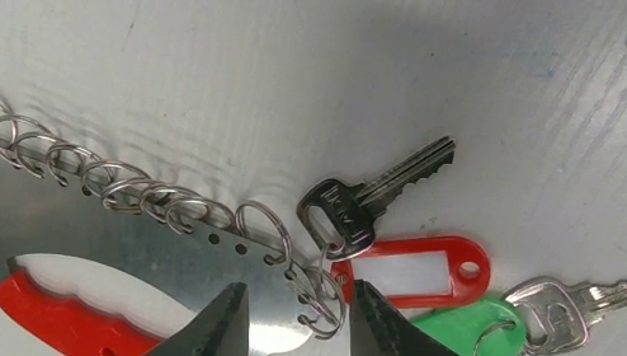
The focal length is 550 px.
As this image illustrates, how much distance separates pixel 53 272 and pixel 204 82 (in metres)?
0.113

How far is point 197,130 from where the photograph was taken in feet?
0.578

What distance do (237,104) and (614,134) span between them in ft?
0.340

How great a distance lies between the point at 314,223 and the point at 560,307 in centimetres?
7.8

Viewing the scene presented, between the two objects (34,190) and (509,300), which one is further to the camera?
(34,190)

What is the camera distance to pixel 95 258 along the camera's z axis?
0.208 m

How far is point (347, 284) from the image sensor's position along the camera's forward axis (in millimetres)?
178

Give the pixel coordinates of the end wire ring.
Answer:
(320, 304)

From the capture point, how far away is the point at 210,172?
0.181 m

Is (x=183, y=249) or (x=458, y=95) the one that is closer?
(x=458, y=95)

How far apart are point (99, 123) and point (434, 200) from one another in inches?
4.50

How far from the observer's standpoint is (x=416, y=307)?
0.560 feet

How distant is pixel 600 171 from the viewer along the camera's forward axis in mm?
144

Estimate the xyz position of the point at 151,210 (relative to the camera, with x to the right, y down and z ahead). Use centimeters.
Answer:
(-5.6, 1.1, 18.9)

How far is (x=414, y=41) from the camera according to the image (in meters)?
0.147

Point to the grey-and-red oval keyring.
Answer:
[145,249]

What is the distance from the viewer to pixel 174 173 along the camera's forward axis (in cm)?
18.5

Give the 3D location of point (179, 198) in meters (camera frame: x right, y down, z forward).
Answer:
(-0.043, 0.007, 0.174)

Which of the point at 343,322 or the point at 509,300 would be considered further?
the point at 343,322
